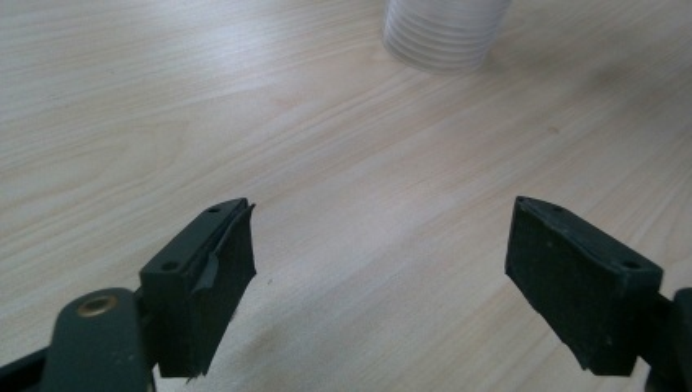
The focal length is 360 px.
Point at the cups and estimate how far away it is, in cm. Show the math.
Pixel: (444, 31)
Endpoints: (384, 36), (495, 36)
Span in the image = 495 - 384 = 111 px
Physical span ~ 6.6 cm
Distance from the camera = focal length * physical span / span in the image = 360 * 6.6 / 111 = 21.4 cm
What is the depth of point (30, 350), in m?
0.115
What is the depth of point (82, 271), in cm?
13.0
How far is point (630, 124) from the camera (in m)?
0.212
